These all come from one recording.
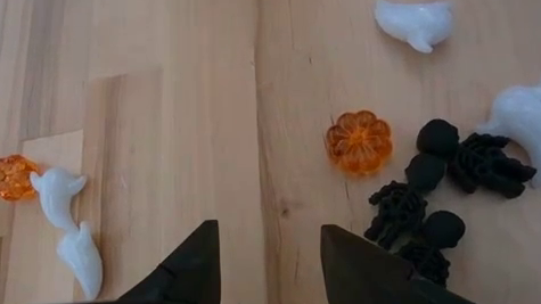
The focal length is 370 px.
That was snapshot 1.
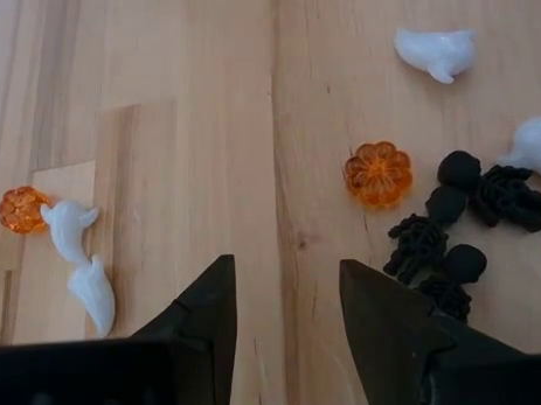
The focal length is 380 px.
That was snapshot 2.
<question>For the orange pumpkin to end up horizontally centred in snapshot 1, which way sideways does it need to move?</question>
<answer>left</answer>
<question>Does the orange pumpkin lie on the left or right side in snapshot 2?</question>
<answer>right</answer>
